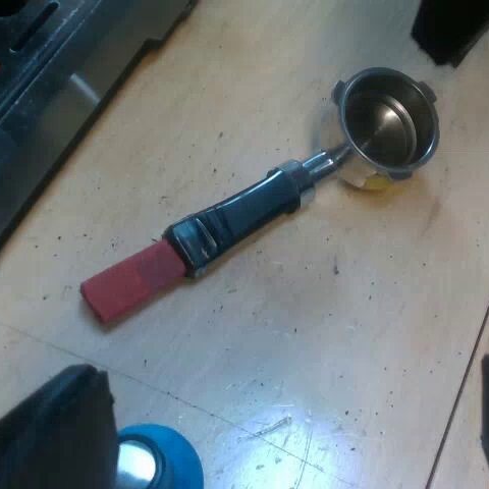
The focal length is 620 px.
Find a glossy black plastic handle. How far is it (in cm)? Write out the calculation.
Position in the image: (207, 233)
Opposite edges: (179, 253), (295, 181)
Size in pixels = √((295 - 179)² + (253 - 181)²) = 137 px
Physical size ≈ 7.1 cm
Depth = focal length · physical size / size in pixels = 620 · 7.1 / 137 = 32.1 cm
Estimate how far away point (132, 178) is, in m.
0.34
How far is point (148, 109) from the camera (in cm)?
35.9
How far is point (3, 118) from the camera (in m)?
0.28
